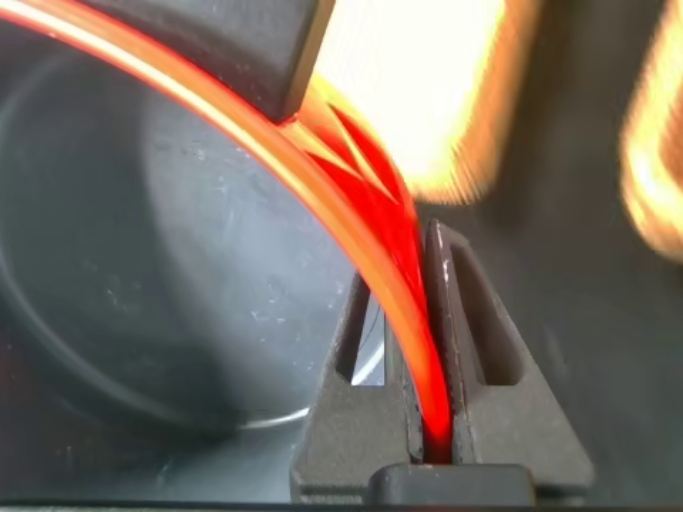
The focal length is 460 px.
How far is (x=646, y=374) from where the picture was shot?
21.6 cm

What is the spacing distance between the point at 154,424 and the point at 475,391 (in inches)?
5.13

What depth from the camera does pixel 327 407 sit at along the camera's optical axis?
8.0 centimetres

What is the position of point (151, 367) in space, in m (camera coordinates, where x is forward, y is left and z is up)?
(0.165, 0.065, -0.039)

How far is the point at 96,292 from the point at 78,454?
5.2 cm

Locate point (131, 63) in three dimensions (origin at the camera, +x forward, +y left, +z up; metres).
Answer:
(0.068, 0.030, 0.027)

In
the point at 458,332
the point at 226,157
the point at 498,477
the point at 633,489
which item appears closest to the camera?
the point at 498,477

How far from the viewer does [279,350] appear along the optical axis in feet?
0.507

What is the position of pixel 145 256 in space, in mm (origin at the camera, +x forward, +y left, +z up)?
(152, 62, 0)

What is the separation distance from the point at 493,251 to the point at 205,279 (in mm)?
172

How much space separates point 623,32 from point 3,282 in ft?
0.986

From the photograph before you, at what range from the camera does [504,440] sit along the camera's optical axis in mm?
72

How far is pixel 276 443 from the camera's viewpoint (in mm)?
157

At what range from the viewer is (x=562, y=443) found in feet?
0.232

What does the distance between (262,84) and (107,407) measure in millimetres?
140

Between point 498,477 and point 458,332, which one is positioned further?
point 458,332

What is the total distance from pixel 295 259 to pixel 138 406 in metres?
0.083

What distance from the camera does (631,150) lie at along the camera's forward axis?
0.176 metres

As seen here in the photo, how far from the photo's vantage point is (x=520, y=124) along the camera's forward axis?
10.27 inches

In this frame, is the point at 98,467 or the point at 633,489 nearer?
the point at 98,467

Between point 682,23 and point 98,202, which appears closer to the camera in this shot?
point 98,202

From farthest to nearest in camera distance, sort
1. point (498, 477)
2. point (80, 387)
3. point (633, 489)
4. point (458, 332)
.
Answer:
point (633, 489) > point (80, 387) > point (458, 332) > point (498, 477)

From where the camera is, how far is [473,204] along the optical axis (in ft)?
0.891
